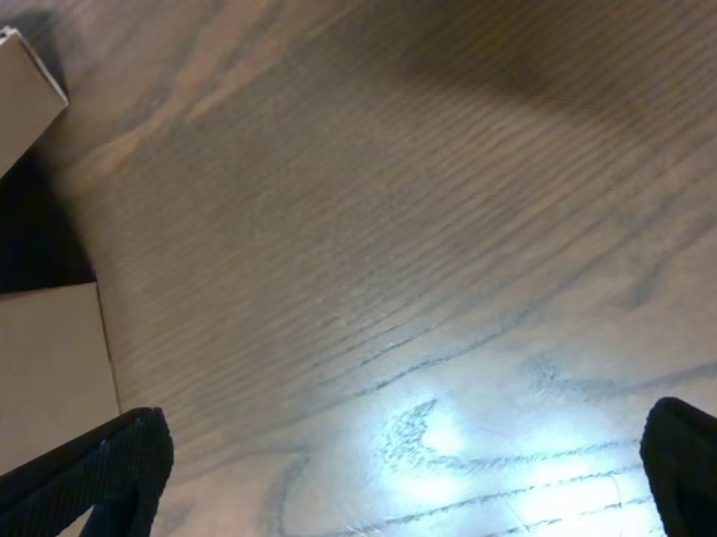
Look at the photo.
The surface at <214, 157> is at a depth of 251 mm.
Comparing the surface at <100, 179> with the surface at <711, 297>, the nearer to the camera is the surface at <711, 297>.
The camera is separated from the surface at <483, 160> by 213 mm.
In this image, the depth of the surface at <259, 120> is roughly 241 mm.
The z-distance from the camera to the surface at <232, 170> is 249 mm.
